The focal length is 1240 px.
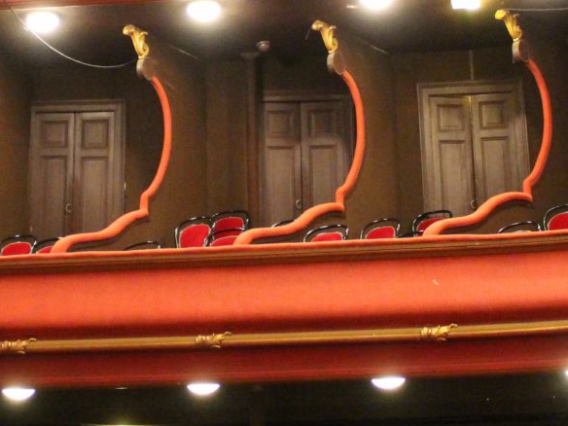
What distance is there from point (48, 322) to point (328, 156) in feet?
12.3

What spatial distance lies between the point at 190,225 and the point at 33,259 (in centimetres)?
173

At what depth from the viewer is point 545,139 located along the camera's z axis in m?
9.41

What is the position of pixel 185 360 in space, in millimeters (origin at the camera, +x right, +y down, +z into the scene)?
(-637, 941, 8017)

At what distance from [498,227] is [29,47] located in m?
4.12

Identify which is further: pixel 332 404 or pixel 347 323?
pixel 332 404

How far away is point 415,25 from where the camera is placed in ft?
33.5

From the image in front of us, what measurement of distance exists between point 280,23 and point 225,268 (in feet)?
8.62

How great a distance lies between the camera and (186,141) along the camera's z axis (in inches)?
406

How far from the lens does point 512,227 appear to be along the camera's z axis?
8.85 m

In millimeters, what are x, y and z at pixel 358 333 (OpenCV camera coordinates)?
(452, 736, 7806)

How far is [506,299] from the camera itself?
7673 mm

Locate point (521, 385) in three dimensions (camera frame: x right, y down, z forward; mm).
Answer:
(1753, 1271, 9530)

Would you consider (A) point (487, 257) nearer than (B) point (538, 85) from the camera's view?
Yes

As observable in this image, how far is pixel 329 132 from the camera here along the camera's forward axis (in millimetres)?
11045

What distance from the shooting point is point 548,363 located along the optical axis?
7621mm

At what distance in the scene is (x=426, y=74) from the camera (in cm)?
1097

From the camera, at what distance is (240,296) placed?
796 centimetres

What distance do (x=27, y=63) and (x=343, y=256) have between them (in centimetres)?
420

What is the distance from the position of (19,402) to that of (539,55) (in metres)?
5.36

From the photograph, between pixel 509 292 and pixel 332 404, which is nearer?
pixel 509 292
